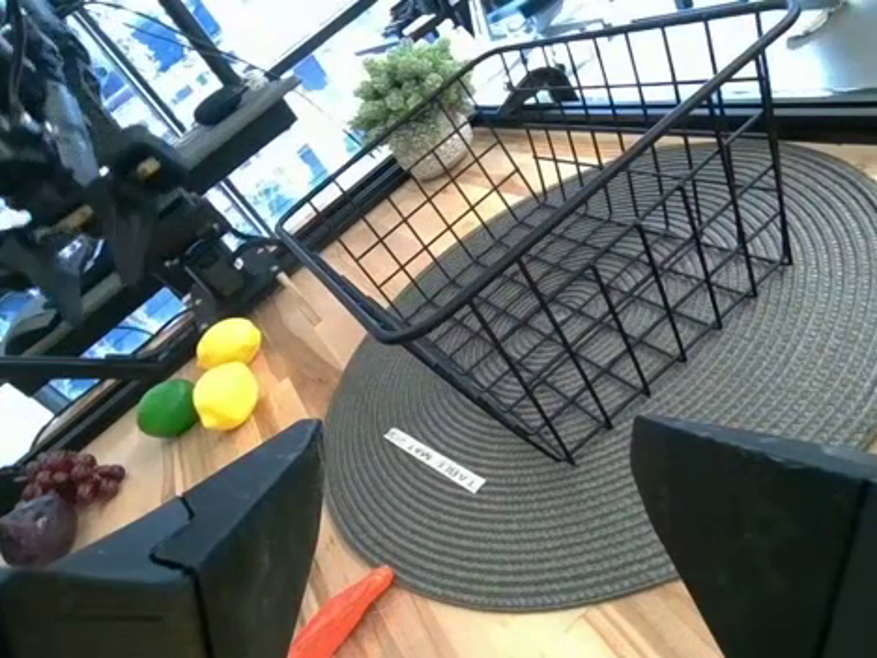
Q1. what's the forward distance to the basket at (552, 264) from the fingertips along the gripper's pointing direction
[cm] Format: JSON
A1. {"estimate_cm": 33.9}

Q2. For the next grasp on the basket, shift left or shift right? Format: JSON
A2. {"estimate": "right"}

